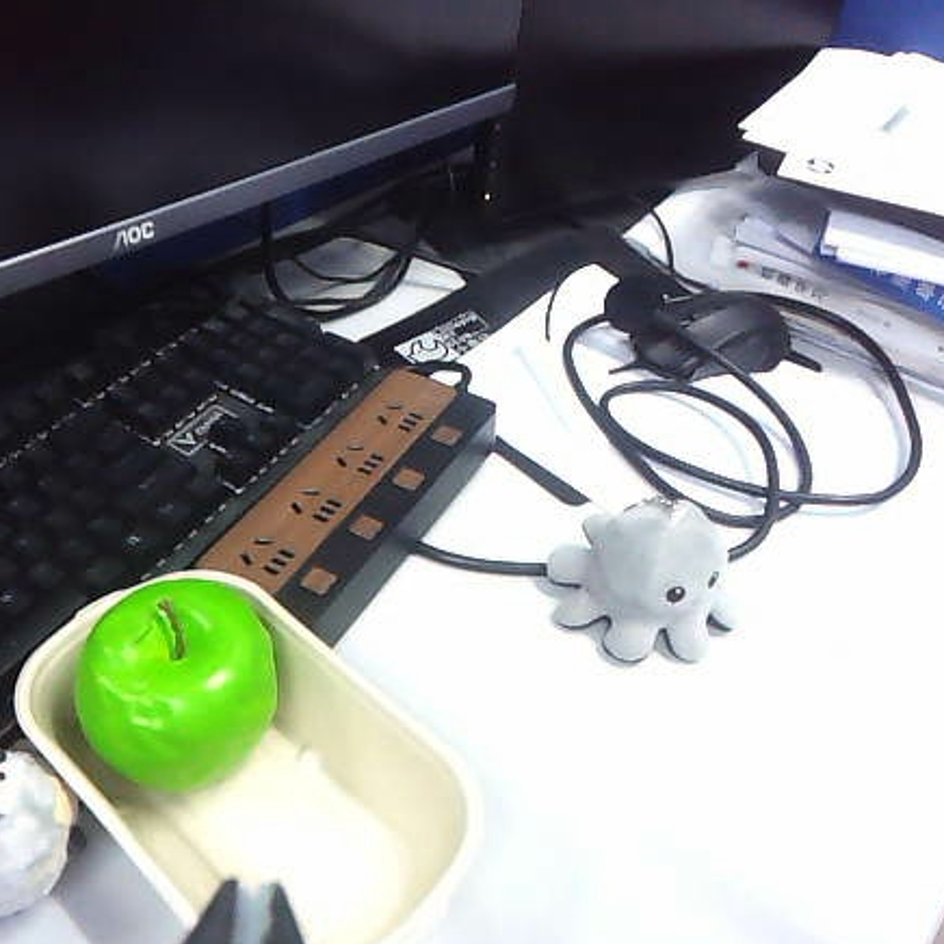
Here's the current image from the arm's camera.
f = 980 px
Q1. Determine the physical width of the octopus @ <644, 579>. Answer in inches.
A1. Around 3in across.

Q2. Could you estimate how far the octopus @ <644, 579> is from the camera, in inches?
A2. About 18in.

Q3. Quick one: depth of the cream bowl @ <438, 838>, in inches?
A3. About 14in.

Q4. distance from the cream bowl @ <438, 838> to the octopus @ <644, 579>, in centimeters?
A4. Estimated: 16cm.

